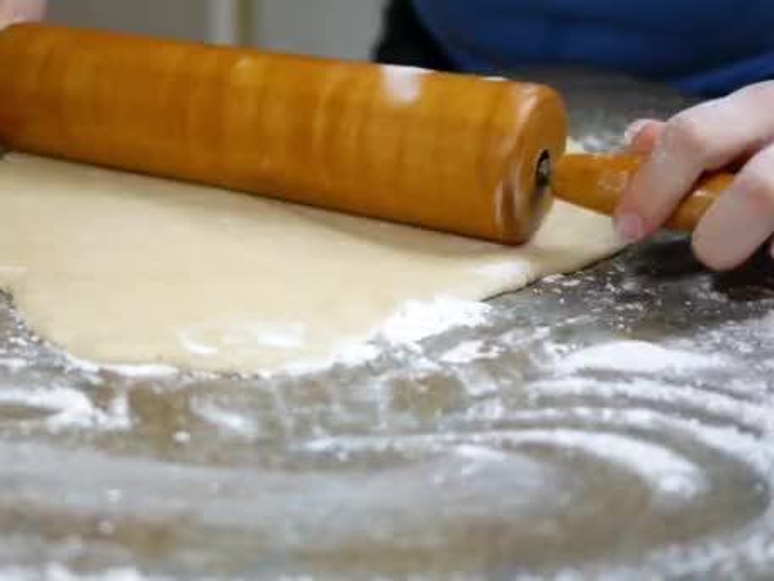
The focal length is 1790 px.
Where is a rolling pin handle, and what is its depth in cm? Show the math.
Location: (615, 179)
Edge pixels: (552, 175), (715, 199)
Size in pixels = sqrt((715 - 552)**2 + (199 - 175)**2) = 165 px
Physical size ~ 7.2 cm
Depth = focal length * physical size / size in pixels = 1790 * 7.2 / 165 = 78.1 cm
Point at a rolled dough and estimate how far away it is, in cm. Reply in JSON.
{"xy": [201, 262], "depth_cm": 77.2}
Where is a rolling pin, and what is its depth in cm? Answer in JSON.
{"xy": [296, 126], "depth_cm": 81.8}
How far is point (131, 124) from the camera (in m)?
0.87
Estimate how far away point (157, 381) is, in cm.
68.0
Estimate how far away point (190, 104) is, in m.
0.84
